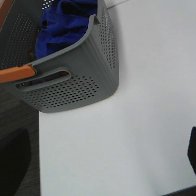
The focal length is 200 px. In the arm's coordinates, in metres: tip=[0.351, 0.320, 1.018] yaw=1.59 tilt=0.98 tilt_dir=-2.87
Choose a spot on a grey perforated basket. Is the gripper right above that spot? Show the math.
Grey perforated basket: pixel (81, 85)
Spot straight below the gripper: (162, 192)
Error right in the picture ≈ -0.132 m
Error up in the picture ≈ 0.199 m
Picture right, in the arm's axes = (cos(yaw), sin(yaw)) = (cos(1.59), sin(1.59)) = (-0.019, 1.000)
Picture up, in the arm's axes = (-sin(yaw), cos(yaw)) = (-1.000, -0.019)
Move = error right × picture right + error up × picture up = -0.132 × (-0.019, 1.000) + 0.199 × (-1.000, -0.019) = (-0.196, -0.136) m
New position = tip + move = (0.351, 0.320) + (-0.196, -0.136) = (0.155, 0.184) m
Distance to move = √((-0.196)² + (-0.136)²) = 0.239 m
Lined up (within 0.02 m)? 0.239 ≥ 0.02, so no
